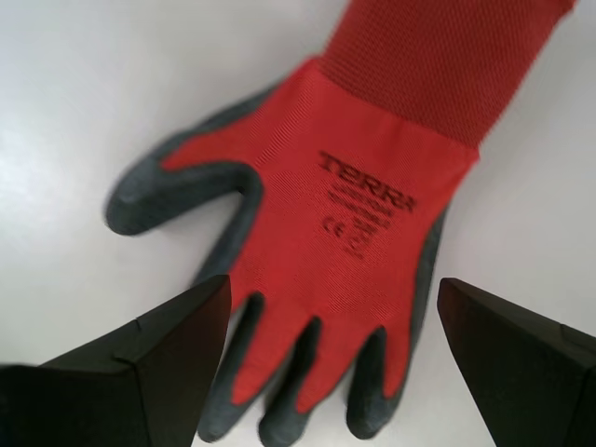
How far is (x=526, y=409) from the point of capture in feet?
0.231

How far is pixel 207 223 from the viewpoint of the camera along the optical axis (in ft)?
0.566

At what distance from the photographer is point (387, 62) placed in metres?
0.127

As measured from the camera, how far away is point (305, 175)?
5.67 inches

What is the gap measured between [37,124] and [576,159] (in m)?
0.253

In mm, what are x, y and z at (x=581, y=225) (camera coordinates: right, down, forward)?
(134, 0, 172)

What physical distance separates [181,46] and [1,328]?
0.165m

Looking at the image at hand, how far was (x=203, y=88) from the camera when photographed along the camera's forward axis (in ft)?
0.535

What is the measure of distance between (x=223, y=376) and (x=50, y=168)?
0.414ft

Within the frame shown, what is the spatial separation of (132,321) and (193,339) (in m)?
0.013

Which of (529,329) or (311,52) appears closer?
(529,329)

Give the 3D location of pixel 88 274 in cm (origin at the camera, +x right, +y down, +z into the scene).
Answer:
(-10.6, 2.4, 17.6)

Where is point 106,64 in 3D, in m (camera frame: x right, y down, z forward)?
(-0.090, -0.073, 0.162)

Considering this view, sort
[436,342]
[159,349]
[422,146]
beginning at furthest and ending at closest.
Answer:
[436,342]
[422,146]
[159,349]

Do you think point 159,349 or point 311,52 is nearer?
point 159,349

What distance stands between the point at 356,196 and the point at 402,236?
2.6 centimetres

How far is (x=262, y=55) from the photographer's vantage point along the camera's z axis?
6.34 inches

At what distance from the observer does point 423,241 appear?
0.495ft

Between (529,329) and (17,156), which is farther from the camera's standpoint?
(17,156)

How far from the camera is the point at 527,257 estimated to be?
174 millimetres

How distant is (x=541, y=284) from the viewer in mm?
176

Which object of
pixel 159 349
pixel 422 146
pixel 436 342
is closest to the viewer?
pixel 159 349

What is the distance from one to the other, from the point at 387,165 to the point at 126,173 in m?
0.105
